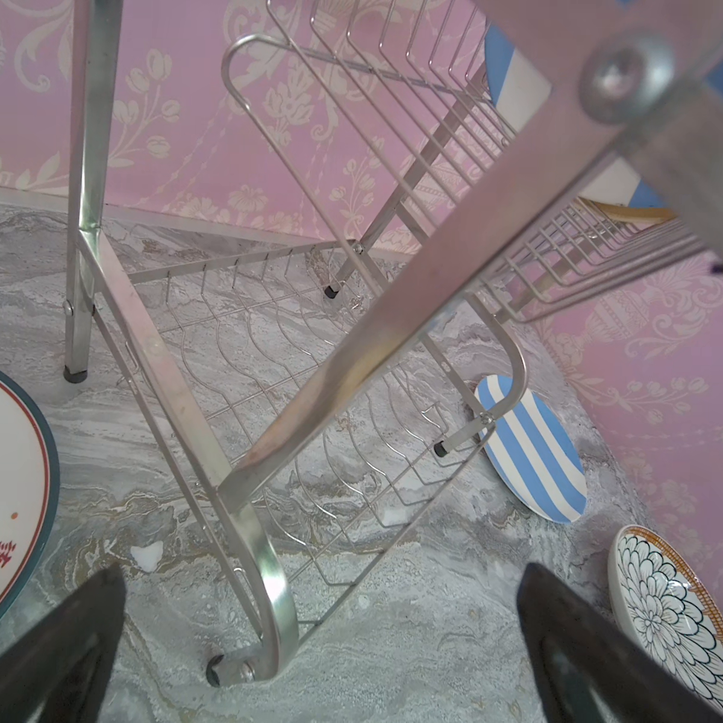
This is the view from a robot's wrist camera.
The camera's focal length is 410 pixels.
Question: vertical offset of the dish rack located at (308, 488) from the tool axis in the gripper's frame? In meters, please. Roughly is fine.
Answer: Shift 0.18 meters down.

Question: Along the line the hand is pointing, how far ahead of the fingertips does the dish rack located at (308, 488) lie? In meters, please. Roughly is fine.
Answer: 0.22 meters from the fingertips.

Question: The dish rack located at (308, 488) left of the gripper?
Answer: Yes

